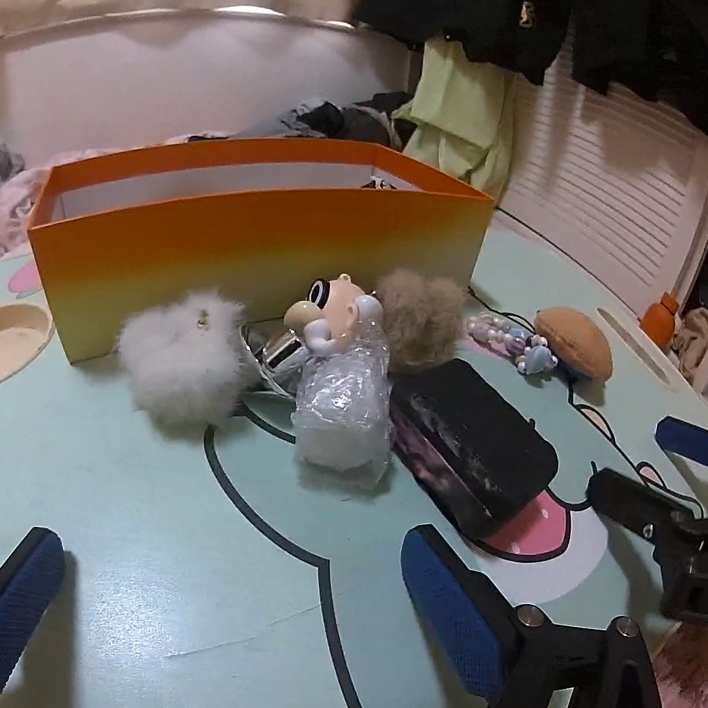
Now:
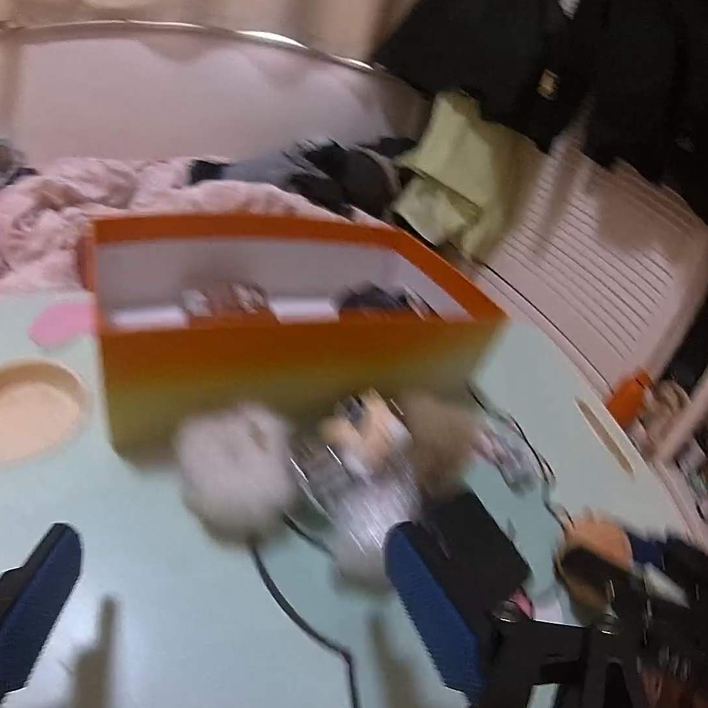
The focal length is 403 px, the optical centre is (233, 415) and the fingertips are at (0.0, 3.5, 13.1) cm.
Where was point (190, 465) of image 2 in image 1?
[132, 358]
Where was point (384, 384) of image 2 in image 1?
[360, 273]
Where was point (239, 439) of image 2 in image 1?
[183, 324]
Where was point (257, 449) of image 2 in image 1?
[201, 331]
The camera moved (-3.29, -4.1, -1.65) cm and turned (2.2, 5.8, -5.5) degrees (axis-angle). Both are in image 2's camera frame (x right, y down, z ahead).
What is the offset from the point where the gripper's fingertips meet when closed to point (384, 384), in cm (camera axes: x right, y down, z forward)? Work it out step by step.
Same point in image 1: (360, 273)
Lens distortion: too large to triangulate
Depth by eye ≈ 20.8 cm
Right of the camera ≈ 8.2 cm
Down from the camera ≈ -1.7 cm
Offset = (right, down, depth) − fingertips = (8.2, -1.7, 20.8) − (0.0, 3.5, 13.1) = (8.2, -5.2, 7.7) cm
Is that point where the fingertips would close? no
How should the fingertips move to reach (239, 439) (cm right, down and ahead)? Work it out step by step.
Same point in image 1: (183, 324)
Lens distortion: small
With the camera's turn undone = (183, 324) rotated by (-2.2, -5.8, 5.5) degrees = (150, 332)
Shift in y = 332 − 439 = -107 px
Pixels from centre = 332 − 415 = -83 px
Depth = (focal length × move down − pixels from centre × move ahead) / shift = (403 × (-4.1) − (-83) × (-1.65)) / (-107) = (-1652.3 − 136.95) / (-107) = -1789.25 / (-107) = 16.7 cm
Right of the camera = (x − centre x) × depth / focal length = (239 − 233) × 16.7 / 403 = 0.2 cm
Down from the camera = (y − centre y) × depth / focal length = (439 − 415) × 16.7 / 403 = 1.0 cm
Offset = (right, down, depth) − fingertips = (0.2, 1.0, 16.7) − (0.0, 3.5, 13.1) = (0.2, -2.5, 3.6) cm
Is that point where the fingertips would close? no
